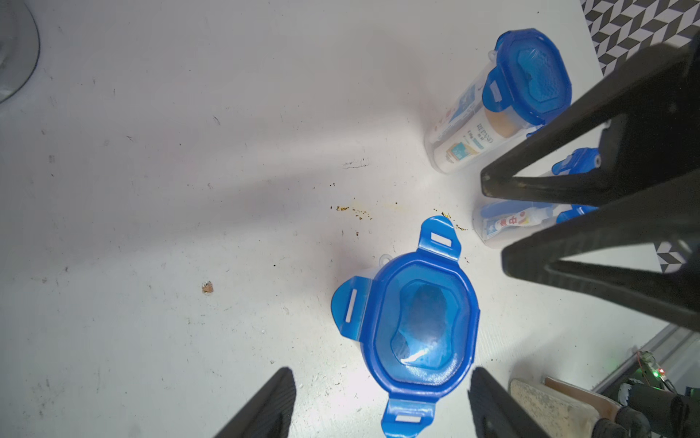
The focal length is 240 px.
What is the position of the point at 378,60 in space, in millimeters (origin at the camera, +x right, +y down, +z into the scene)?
(10, -230, 346)

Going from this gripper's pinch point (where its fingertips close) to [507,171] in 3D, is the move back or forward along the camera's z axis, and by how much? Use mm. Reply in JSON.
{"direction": "forward", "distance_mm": 29}

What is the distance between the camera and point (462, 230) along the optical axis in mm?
353

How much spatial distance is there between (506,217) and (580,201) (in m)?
0.193

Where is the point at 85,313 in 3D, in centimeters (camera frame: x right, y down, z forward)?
(-24.7, 6.3, 21.1)

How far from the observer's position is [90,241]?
219mm

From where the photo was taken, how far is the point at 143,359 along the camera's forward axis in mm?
220

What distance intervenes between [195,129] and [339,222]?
178 millimetres

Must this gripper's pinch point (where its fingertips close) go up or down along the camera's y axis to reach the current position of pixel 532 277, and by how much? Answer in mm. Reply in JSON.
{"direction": "up", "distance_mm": 33}

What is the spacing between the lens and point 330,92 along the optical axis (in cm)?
31.5

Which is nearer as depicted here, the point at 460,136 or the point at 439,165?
the point at 460,136

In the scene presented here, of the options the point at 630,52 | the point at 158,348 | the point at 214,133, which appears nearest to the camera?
the point at 158,348

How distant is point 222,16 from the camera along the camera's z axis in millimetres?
284

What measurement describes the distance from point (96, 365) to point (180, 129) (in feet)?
0.704

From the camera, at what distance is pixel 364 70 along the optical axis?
336mm

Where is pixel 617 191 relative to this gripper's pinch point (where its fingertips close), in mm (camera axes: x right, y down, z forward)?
(121, -71, 25)

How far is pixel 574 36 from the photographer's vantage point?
518 millimetres

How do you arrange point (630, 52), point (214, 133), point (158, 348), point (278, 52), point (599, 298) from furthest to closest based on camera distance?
point (630, 52)
point (278, 52)
point (214, 133)
point (158, 348)
point (599, 298)

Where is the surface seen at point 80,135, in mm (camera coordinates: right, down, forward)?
(-269, -86, 227)

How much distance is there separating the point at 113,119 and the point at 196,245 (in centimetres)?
13.7

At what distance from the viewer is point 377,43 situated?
1.145ft

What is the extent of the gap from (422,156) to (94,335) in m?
0.389

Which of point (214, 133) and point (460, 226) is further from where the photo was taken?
point (460, 226)

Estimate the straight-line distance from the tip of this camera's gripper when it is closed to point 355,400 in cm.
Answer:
21.9

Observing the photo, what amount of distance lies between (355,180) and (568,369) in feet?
1.401

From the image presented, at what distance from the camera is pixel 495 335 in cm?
34.8

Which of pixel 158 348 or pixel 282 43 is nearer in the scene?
pixel 158 348
